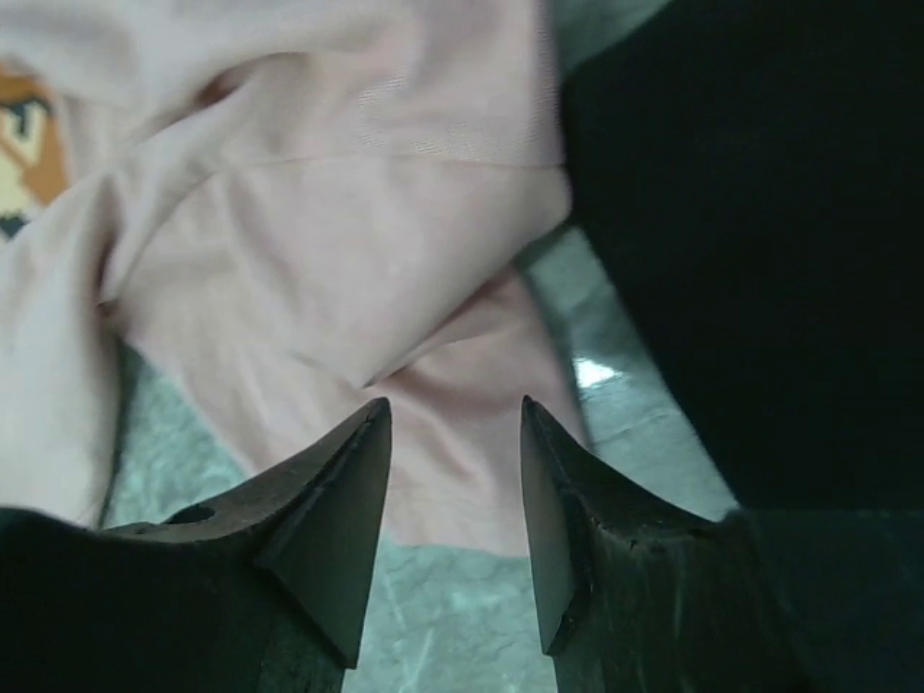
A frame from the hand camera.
Input: Robot, how far are your fingertips from the pink cloth near (286, 238)? In mm, please. No need to be exact. Answer in JSON.
Output: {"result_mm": 72}
